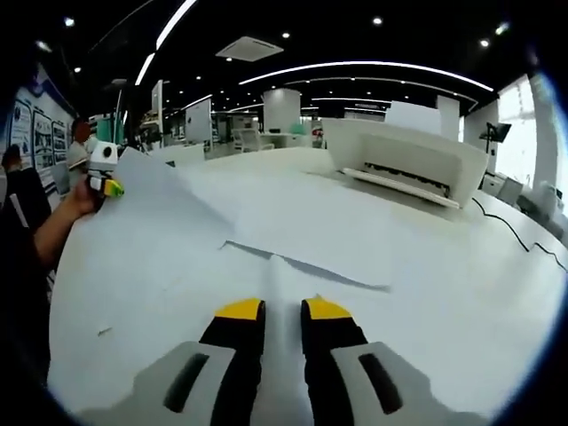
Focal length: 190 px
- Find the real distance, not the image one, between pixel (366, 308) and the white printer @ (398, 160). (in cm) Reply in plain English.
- The vector from pixel (366, 308) to the white printer @ (398, 160) has a length of 39.7 centimeters.
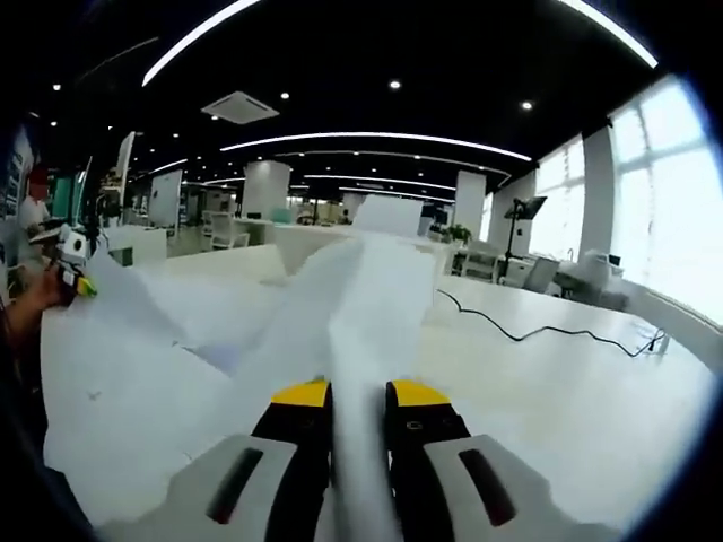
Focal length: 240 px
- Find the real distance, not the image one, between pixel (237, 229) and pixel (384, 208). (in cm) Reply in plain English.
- The vector from pixel (237, 229) to pixel (384, 208) has a length of 340.8 centimeters.
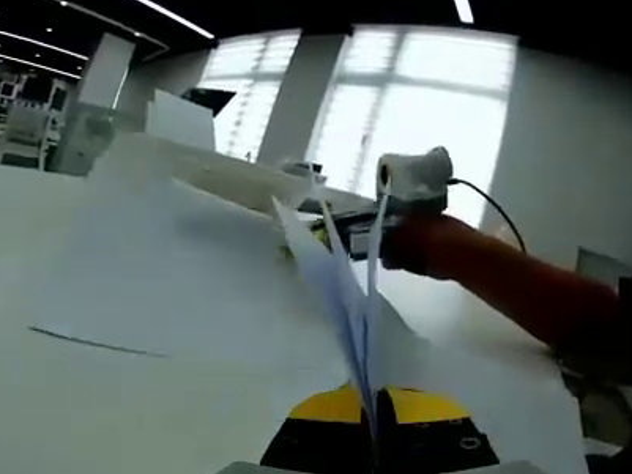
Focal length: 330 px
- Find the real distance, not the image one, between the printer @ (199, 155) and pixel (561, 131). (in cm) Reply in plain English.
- The vector from the printer @ (199, 155) to pixel (561, 131) has a length of 269.5 centimeters.
